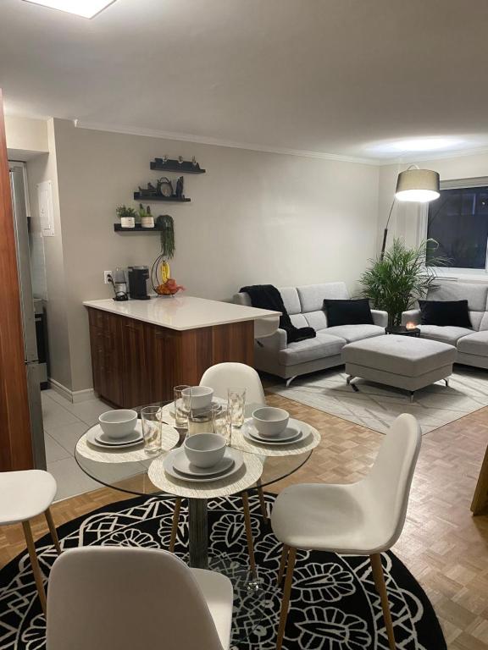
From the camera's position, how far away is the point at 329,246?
6.32m

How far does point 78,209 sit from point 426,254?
4381 mm

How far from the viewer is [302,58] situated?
2.76m

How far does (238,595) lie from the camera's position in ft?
6.77

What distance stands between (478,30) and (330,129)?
2.26 meters

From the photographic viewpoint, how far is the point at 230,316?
3.58 metres

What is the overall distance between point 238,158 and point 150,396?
279cm

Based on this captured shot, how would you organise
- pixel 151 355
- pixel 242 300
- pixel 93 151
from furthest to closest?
pixel 242 300 → pixel 93 151 → pixel 151 355

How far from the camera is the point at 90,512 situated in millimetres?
2693

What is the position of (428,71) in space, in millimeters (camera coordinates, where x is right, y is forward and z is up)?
(1106, 3008, 1523)

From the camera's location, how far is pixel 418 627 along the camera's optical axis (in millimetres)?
1907

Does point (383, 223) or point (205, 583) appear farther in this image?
point (383, 223)

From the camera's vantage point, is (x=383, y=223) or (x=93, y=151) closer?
(x=93, y=151)

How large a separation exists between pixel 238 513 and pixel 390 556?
0.81m

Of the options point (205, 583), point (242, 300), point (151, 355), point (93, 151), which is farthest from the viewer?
point (242, 300)

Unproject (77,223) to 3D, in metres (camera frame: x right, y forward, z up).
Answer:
(-1.42, 4.27, 0.86)

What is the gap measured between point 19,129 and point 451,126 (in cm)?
372

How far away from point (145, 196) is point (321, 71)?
205cm

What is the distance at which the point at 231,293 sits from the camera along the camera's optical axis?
5.39m

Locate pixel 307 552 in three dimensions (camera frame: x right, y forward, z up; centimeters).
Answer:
(30, 237, -107)

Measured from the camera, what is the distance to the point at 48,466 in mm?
3227

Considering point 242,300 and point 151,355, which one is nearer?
point 151,355

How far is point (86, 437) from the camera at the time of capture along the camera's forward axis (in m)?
1.88
